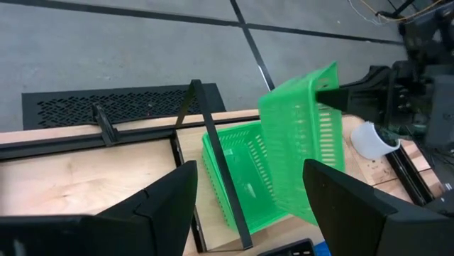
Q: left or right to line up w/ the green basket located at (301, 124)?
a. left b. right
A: b
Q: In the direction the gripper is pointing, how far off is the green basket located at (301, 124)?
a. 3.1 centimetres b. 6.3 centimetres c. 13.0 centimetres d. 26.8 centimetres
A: c
